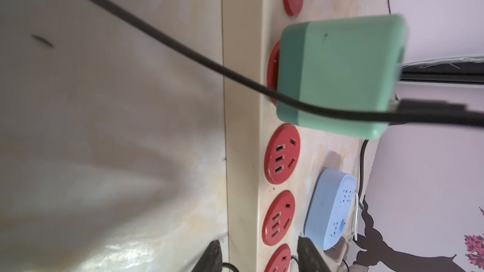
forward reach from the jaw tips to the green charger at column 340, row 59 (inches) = 0.6
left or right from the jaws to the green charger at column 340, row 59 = right
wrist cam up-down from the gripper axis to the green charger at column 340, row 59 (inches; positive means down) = -3.2
